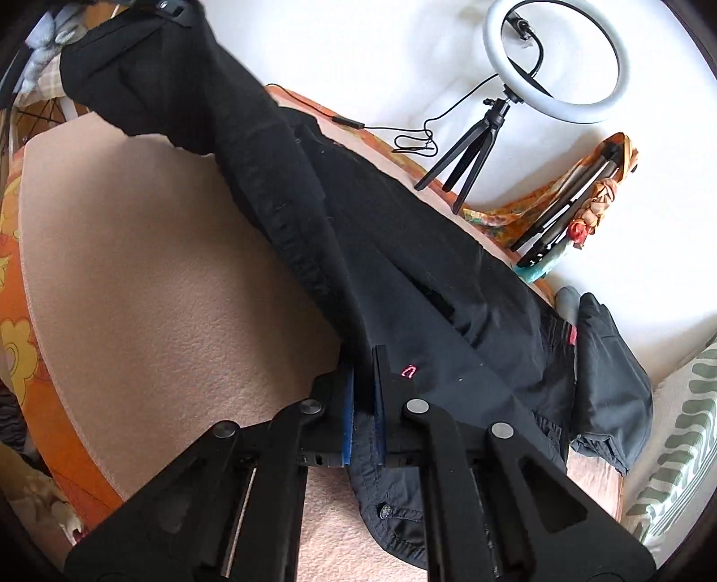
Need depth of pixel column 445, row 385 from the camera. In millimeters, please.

around 173 millimeters

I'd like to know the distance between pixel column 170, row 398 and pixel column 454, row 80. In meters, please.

around 0.592 meters

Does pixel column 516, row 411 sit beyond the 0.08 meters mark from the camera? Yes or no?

yes

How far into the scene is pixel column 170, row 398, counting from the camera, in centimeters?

around 11.9 centimeters

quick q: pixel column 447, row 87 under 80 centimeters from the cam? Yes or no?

yes

